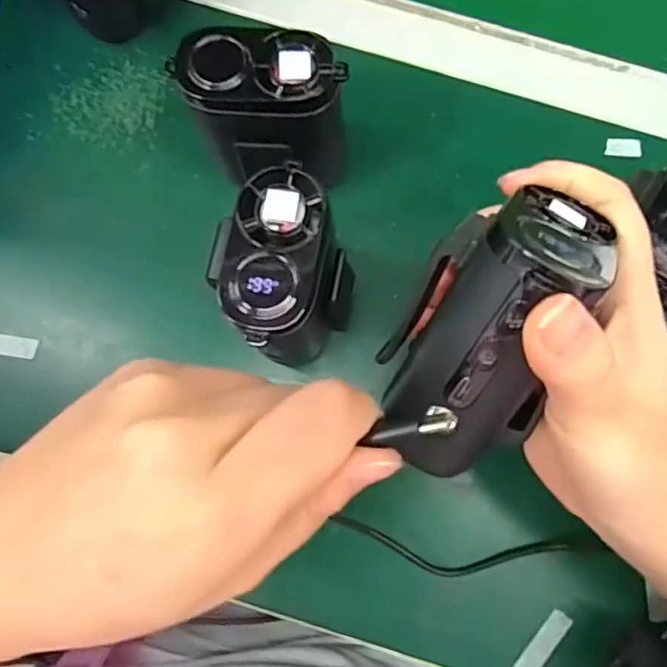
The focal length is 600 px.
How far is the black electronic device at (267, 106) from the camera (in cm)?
28.4
